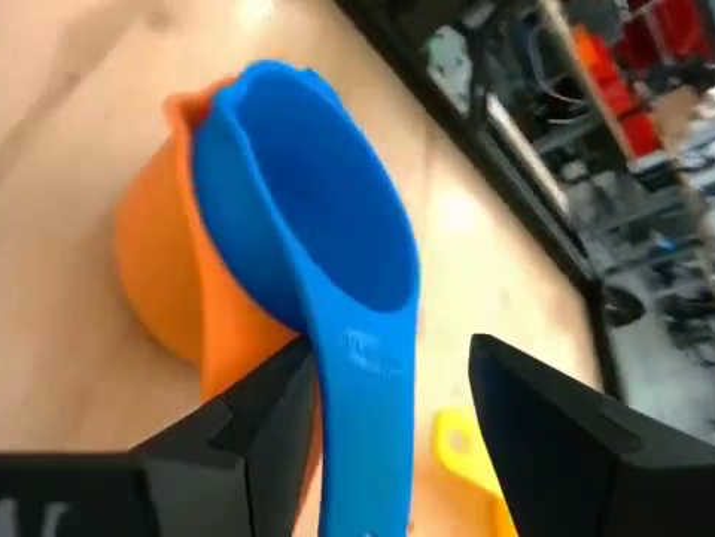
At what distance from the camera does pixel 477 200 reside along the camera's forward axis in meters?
0.398

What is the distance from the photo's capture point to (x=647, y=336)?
12.334 ft

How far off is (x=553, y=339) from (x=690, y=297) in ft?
13.393

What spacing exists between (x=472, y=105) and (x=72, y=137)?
1.030ft

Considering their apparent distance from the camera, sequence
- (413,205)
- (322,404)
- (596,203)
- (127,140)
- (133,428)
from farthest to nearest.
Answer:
(596,203) → (413,205) → (127,140) → (133,428) → (322,404)

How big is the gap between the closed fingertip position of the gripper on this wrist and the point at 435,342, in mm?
162

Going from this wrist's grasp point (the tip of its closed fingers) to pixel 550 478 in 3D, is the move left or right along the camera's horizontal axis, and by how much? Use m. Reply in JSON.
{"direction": "right", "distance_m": 0.021}

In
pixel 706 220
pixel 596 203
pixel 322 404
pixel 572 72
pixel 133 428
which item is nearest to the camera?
pixel 322 404

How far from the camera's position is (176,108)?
112 millimetres

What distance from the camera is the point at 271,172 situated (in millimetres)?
162

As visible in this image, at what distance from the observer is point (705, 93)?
3150 mm

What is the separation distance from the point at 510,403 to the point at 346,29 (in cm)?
30.7

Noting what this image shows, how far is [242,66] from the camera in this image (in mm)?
222

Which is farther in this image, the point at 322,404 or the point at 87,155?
the point at 87,155

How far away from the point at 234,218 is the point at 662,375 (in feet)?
14.218

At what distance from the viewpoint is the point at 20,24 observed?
0.473 ft

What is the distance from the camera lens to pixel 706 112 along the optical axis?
122.48 inches

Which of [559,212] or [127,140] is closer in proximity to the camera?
[127,140]

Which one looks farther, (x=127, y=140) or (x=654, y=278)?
(x=654, y=278)

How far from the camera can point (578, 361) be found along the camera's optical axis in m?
0.450

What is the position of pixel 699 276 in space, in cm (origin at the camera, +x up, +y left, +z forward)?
(-6.2, -254.7, 362.5)

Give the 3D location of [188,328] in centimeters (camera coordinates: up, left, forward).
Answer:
(-1.6, 4.5, 12.6)

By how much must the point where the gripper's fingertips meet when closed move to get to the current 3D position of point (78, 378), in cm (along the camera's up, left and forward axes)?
(-0.9, 8.0, 1.2)

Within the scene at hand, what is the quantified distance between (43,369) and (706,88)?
4.121 m

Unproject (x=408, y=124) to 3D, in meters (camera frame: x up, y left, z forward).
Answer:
(0.103, -0.037, 0.348)

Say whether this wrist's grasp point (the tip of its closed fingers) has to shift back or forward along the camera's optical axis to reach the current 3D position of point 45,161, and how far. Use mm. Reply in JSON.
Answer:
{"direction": "forward", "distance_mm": 26}

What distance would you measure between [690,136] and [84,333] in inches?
154.58
